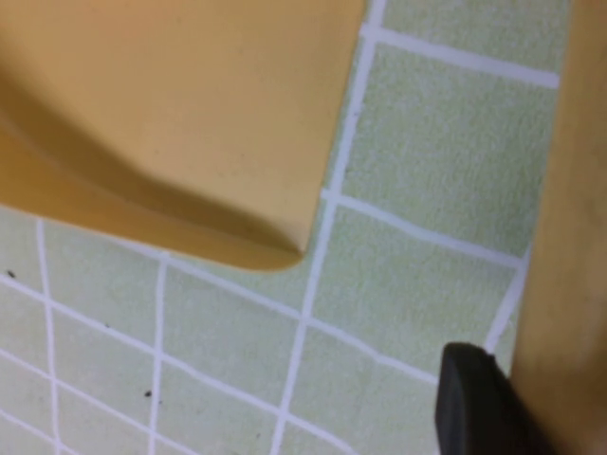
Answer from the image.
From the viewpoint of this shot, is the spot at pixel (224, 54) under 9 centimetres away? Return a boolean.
False

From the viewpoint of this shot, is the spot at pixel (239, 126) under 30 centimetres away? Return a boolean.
True

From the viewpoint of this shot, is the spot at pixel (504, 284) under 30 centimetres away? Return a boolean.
True

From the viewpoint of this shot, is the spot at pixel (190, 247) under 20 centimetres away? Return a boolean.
True

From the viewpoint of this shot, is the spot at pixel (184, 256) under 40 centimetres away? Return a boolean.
True

